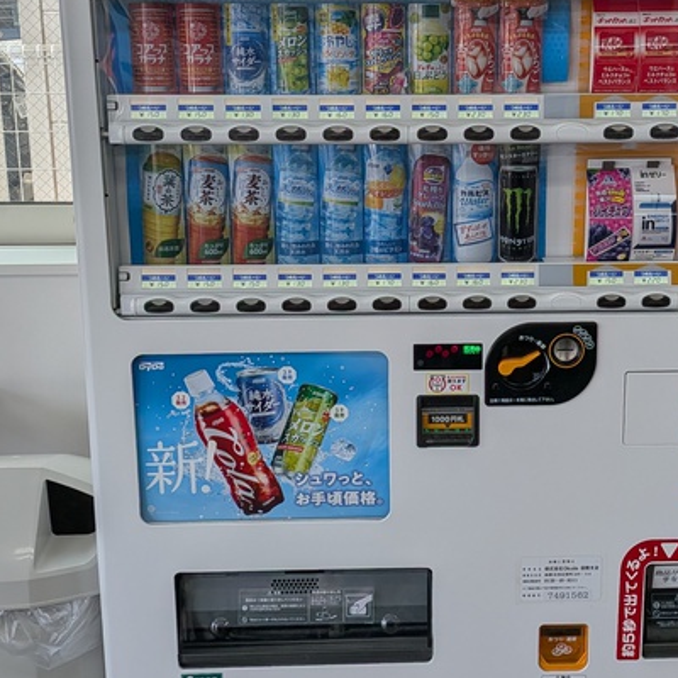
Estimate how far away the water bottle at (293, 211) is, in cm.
188.1
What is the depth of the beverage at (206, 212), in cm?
187.6
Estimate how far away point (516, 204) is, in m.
1.866
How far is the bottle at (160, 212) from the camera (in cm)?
187.3
